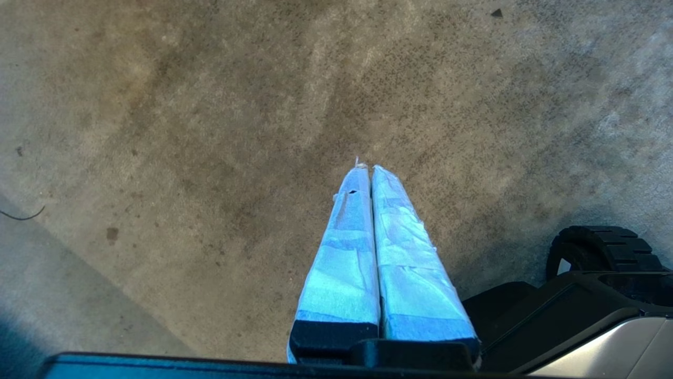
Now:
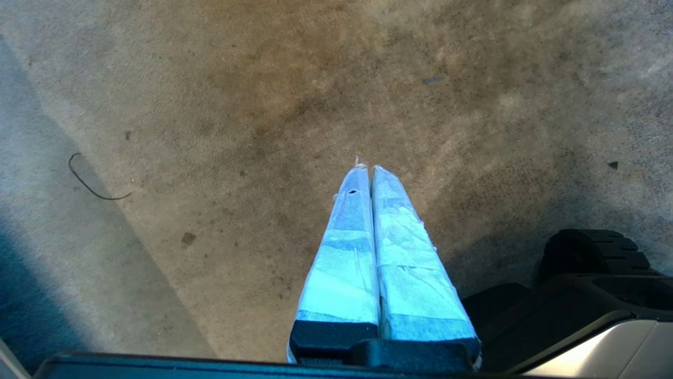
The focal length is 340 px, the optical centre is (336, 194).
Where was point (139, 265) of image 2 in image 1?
[79, 273]
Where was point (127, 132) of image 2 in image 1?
[18, 149]
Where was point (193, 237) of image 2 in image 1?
[116, 230]
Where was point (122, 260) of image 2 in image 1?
[62, 274]
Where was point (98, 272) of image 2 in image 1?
[45, 293]
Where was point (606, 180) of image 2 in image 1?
[497, 33]
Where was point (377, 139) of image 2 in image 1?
[245, 73]
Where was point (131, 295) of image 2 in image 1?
[84, 306]
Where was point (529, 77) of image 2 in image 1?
out of view
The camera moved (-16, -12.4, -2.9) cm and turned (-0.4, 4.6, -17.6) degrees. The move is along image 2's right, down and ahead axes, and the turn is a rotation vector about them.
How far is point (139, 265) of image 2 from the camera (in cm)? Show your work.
Match in image 1: (79, 273)
Lens distortion: small
With the camera's turn undone = (79, 273) rotated by (0.4, -4.6, 17.6) degrees = (21, 185)
Disparity in x = 21 - 139 = -118 px
Pixels from centre = 21 - 336 = -315 px
Depth = (focal length × move right - pixels from centre × move ahead) / disparity = (340 × (-16) - (-315) × (-2.9)) / (-118) = (-5440 - 913.5) / (-118) = -6353.5 / (-118) = 53.8 cm
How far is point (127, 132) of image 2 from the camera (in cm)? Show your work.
Match in image 1: (18, 149)
Lens distortion: small
With the camera's turn undone = (18, 149) rotated by (0.4, -4.6, 17.6) degrees = (-5, 36)
Disparity in x = -5 - 127 = -132 px
Pixels from centre = -5 - 336 = -341 px
Depth = (focal length × move right - pixels from centre × move ahead) / disparity = (340 × (-16) - (-341) × (-2.9)) / (-132) = (-5440 - 988.9) / (-132) = -6428.9 / (-132) = 48.7 cm
